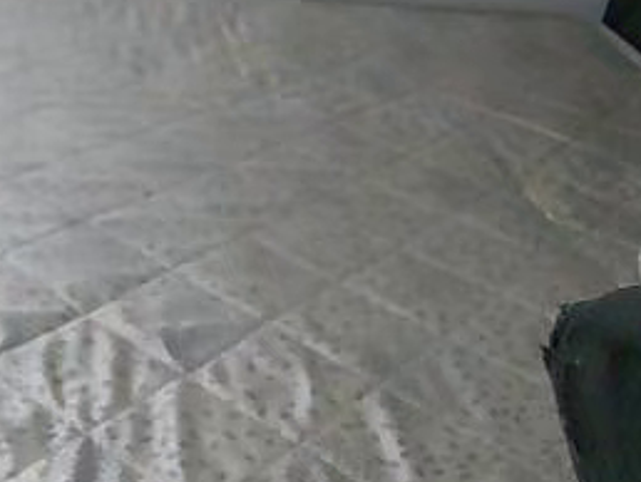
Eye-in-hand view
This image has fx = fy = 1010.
Question: Depth-wise, which is further back, the mattress @ (x=217, y=331) or point (x=346, y=185)?
Answer: point (x=346, y=185)

Question: Depth estimate for point (x=88, y=21), please. Answer in inches.
Answer: 49.4 inches

Question: Which is nearer in depth, point (x=88, y=326) or point (x=252, y=222)?
Answer: point (x=88, y=326)

